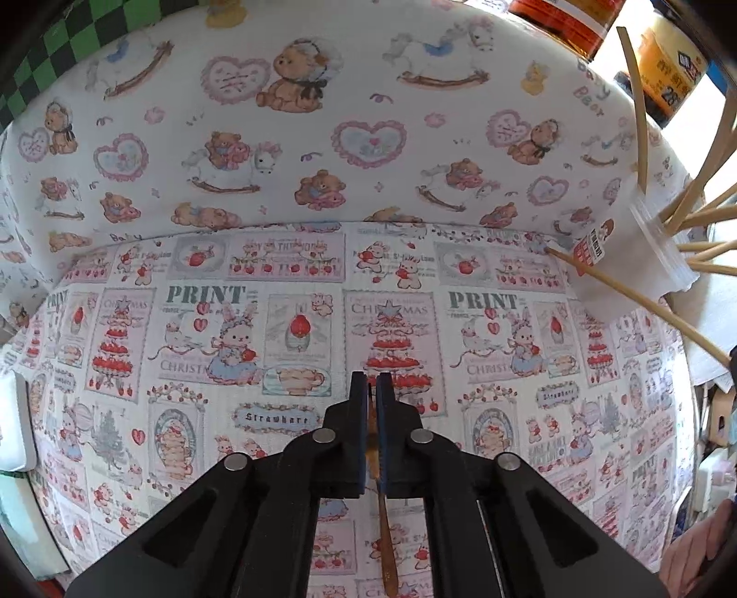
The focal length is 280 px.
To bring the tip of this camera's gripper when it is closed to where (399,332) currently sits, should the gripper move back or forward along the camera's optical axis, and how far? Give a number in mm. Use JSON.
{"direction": "forward", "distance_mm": 25}

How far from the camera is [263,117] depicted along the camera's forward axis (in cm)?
10.0

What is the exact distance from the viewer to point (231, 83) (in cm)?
7.8

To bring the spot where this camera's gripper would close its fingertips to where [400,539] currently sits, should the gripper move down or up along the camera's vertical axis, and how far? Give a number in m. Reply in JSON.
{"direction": "down", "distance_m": 0.085}

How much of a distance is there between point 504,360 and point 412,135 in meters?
0.14

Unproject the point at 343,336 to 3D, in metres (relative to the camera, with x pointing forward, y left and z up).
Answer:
(0.150, 0.012, -0.016)

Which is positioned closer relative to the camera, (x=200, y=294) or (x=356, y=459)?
(x=356, y=459)

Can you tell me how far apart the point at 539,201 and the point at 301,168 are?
0.541 ft

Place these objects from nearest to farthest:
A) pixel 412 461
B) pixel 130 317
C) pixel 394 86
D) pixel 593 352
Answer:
pixel 412 461 → pixel 394 86 → pixel 130 317 → pixel 593 352

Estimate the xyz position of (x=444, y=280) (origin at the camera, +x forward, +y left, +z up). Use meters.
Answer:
(0.173, -0.049, 0.017)

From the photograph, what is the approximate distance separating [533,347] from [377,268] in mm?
116

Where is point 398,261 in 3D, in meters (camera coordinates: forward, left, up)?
(0.174, -0.020, 0.029)

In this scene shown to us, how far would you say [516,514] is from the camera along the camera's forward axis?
0.145 ft

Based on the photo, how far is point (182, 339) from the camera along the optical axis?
0.14 metres

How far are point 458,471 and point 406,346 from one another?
0.09 m

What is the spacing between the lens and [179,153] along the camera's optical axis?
0.10 metres

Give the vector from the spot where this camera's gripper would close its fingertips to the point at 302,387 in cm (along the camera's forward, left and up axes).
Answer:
(0.6, 3.2, -0.6)

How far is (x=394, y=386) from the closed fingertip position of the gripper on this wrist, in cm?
2.1

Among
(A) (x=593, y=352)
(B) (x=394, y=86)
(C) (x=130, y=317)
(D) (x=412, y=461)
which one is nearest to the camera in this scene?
(D) (x=412, y=461)

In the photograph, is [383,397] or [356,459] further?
[383,397]

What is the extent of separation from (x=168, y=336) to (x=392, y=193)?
15.8 cm

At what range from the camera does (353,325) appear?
0.503 feet

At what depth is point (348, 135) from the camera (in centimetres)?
11.7

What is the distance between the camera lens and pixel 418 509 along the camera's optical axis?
11.7 cm

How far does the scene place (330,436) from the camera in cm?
7.5

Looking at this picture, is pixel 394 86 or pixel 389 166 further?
pixel 389 166

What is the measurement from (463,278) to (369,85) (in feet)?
0.42
